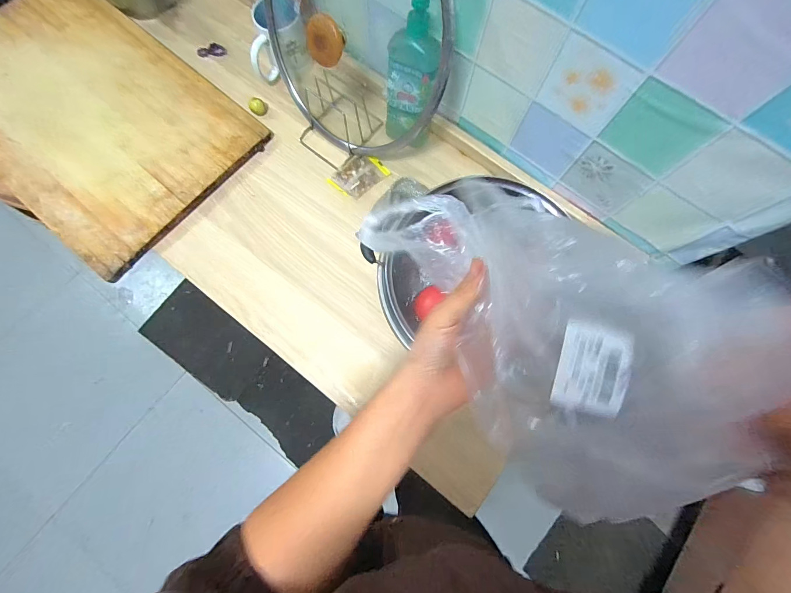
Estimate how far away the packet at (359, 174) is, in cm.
59.6
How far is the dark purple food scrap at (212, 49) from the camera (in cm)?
65.3
